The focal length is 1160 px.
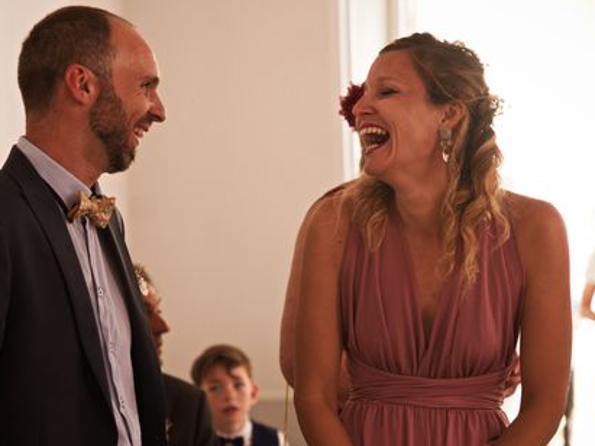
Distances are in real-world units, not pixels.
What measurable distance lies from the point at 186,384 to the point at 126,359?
113 cm

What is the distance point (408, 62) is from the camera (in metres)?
2.24

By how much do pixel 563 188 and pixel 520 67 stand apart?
1144mm

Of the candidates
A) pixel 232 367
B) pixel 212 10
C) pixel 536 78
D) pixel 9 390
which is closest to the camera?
pixel 9 390

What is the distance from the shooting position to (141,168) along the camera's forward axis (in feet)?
15.7

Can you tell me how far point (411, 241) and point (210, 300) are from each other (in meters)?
2.65

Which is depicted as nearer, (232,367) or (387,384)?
(387,384)

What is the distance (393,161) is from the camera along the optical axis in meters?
2.21

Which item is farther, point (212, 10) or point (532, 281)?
point (212, 10)

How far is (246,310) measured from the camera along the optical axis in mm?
4805

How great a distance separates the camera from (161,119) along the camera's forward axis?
2.24 m

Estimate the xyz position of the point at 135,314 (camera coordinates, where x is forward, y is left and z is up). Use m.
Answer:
(2.18, 0.31, -0.17)

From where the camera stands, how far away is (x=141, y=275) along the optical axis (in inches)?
126

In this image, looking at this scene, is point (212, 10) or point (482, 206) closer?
point (482, 206)

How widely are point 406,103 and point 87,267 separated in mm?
674

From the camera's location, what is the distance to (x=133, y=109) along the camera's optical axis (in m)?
2.16

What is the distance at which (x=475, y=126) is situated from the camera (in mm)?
2280

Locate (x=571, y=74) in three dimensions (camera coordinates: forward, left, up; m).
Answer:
(10.20, -2.39, 1.30)

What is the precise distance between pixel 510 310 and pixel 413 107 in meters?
0.43

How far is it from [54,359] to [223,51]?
300cm

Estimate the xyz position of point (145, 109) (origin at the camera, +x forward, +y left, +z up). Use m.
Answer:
(2.18, 0.29, 0.21)

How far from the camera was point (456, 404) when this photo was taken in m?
2.15

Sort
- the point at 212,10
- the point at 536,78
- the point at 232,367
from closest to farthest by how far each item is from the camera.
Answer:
the point at 232,367, the point at 212,10, the point at 536,78
